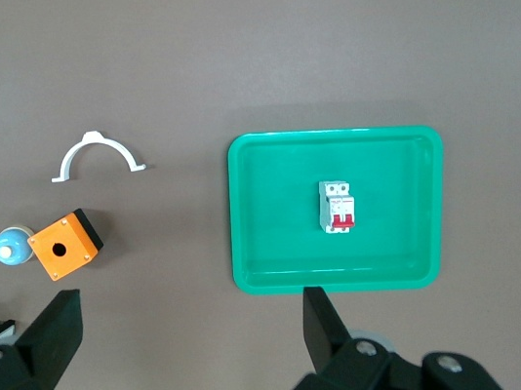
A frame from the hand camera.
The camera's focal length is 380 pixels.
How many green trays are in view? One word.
One

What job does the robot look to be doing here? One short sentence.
It seems to be picking or placing a small circuit breaker in a green tray.

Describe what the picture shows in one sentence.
A top-down view of a grey surface with a green tray holding a white circuit breaker with a red switch, a white arched part, an orange block with a black side, a round blue item at the left edge, and black gripper fingers at the bottom.

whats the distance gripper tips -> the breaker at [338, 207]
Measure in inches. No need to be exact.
17 inches

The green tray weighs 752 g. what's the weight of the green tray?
752 g

